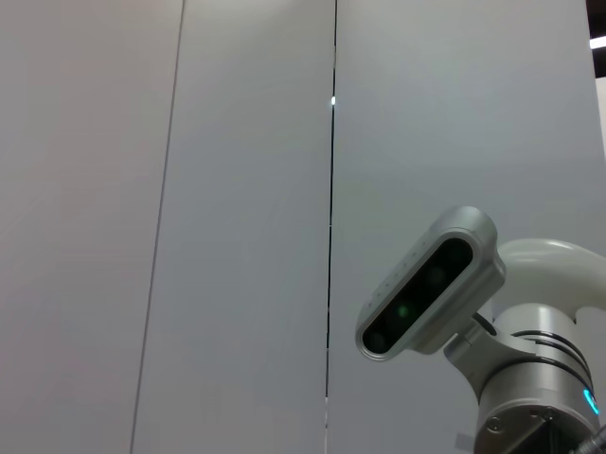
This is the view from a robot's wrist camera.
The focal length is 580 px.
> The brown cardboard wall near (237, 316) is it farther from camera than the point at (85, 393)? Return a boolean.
I can't see the brown cardboard wall here.
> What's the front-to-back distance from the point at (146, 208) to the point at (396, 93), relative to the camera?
roughly 35cm
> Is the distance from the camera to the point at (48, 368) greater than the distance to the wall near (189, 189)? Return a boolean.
false
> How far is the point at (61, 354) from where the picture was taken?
roughly 45cm
